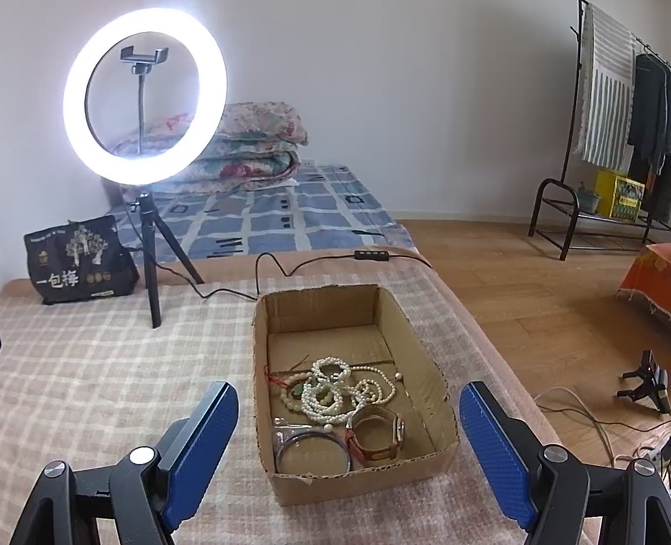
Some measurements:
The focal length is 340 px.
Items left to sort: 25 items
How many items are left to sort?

There are 25 items left to sort.

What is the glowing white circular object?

It is a ring light on a tripod stand.

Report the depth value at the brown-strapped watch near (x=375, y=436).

30.5 cm

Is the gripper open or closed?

The gripper is open.

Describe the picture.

An open gripper faces a cardboard box of jewelry on a checked cloth, with a lit ring light, a black bag, folded bedding and a clothes rack in the room behind.

